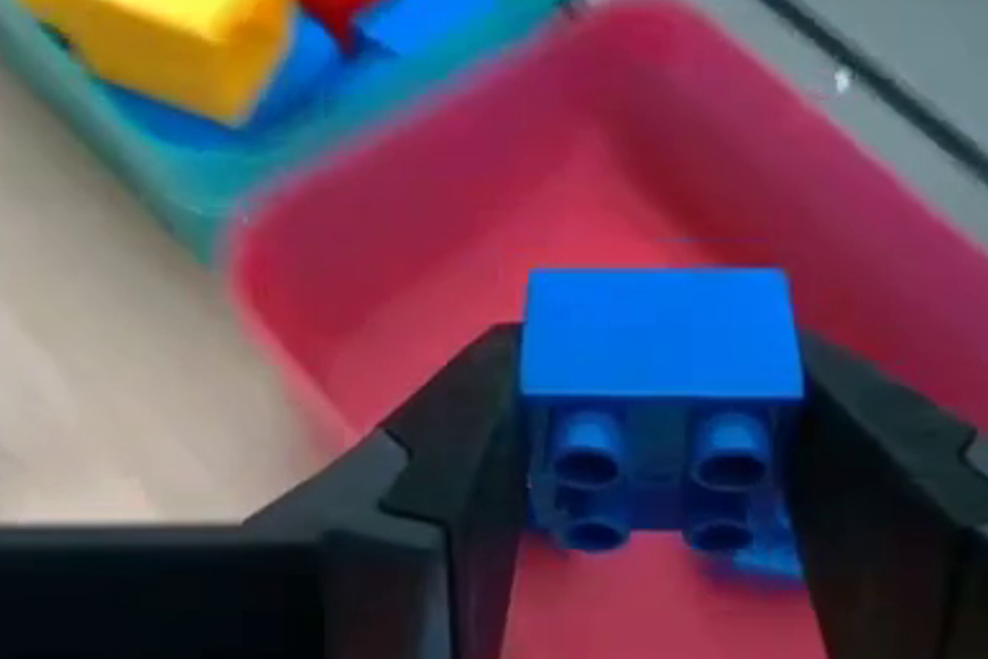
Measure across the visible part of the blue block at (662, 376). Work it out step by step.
Physical span ≈ 3.2 cm
Edges: (662, 272), (662, 530)
Span in the image = 530 - 272 = 258 px
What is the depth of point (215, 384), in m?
0.20
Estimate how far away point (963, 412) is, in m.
0.21
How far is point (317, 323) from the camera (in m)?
0.19
